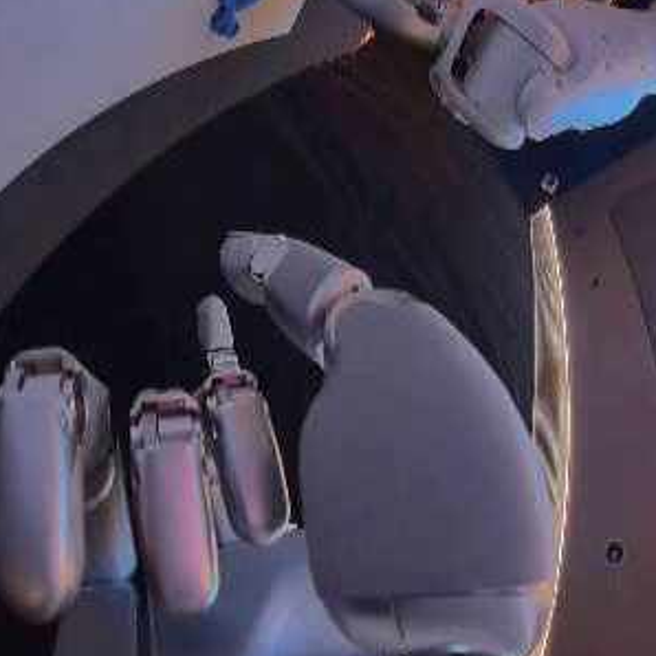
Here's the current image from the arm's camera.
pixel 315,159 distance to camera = 0.968 m
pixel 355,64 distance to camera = 1.298 m
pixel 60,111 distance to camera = 0.135 m
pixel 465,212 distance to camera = 1.497 m
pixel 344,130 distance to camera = 1.097 m
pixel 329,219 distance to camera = 0.931 m
